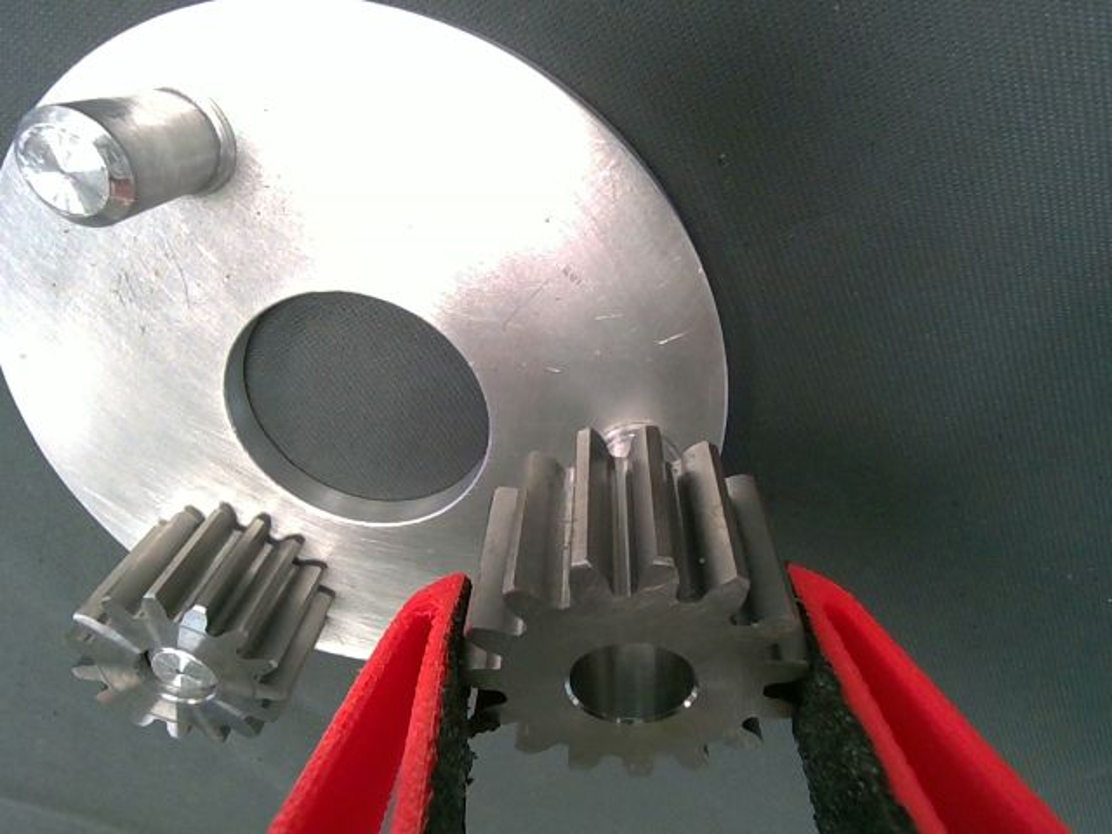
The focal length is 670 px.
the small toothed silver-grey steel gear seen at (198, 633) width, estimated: 0.04 meters
